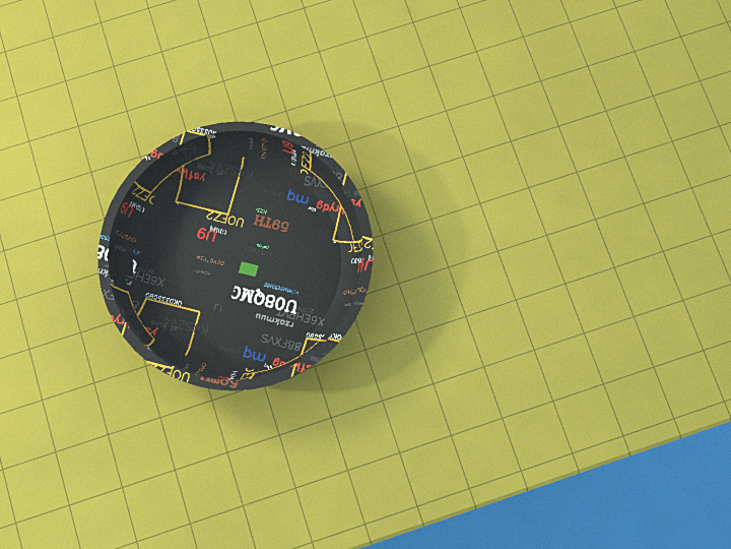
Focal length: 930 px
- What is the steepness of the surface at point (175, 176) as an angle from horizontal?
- 47 degrees
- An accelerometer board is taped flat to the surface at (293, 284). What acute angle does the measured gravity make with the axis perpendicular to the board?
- 0 degrees
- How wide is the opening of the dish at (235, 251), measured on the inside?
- 12.9 cm
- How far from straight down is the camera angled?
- 12 degrees
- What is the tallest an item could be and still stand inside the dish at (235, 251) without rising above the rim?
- 2.3 cm
